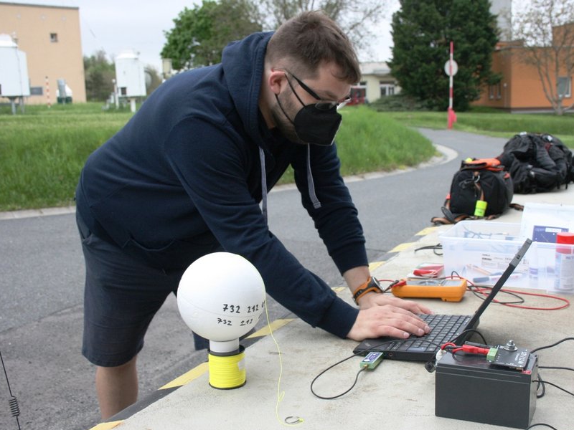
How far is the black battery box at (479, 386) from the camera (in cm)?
171.3
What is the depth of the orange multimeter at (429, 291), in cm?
293.0
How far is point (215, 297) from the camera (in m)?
1.810
